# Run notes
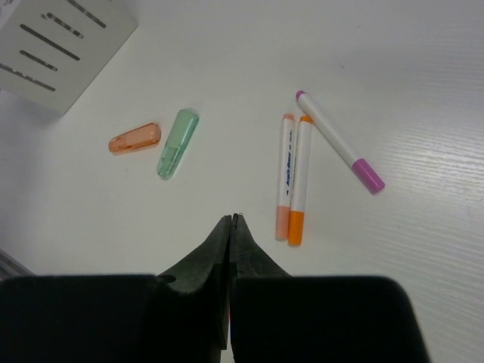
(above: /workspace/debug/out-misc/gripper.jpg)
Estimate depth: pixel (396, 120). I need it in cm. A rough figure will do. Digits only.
26
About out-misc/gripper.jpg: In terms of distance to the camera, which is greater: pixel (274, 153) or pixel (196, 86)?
pixel (196, 86)
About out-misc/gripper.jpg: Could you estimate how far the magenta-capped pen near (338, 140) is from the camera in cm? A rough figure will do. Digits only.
27
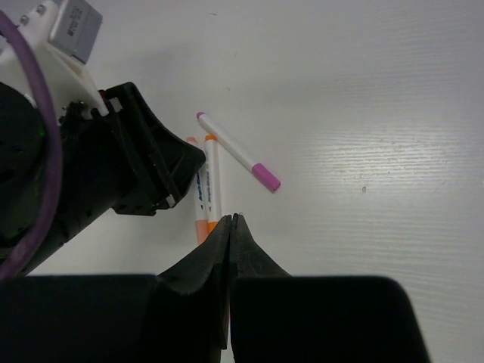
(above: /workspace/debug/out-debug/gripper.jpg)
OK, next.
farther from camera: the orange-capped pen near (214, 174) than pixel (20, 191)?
yes
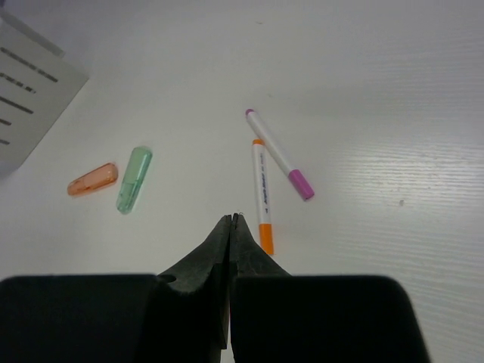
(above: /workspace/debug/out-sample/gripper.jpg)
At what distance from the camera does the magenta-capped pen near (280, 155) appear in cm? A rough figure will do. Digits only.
31
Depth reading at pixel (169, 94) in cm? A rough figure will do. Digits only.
40
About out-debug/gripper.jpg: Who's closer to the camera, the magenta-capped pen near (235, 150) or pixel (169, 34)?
magenta-capped pen near (235, 150)
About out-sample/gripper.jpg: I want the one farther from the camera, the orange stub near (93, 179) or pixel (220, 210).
orange stub near (93, 179)
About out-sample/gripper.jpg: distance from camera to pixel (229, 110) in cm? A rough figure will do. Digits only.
35
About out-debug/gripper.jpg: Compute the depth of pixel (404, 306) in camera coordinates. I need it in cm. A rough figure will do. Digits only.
3
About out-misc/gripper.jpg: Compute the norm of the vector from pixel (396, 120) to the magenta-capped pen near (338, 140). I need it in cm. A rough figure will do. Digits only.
5
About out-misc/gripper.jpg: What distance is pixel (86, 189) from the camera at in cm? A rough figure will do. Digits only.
42
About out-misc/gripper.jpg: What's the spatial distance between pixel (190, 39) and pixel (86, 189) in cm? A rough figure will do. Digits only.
25
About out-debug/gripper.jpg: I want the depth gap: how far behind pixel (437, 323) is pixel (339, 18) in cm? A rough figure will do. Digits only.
8
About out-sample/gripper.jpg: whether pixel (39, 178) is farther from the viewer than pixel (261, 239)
yes
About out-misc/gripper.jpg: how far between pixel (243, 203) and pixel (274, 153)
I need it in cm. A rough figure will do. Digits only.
6
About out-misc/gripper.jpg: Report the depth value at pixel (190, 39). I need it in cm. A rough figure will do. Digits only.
39
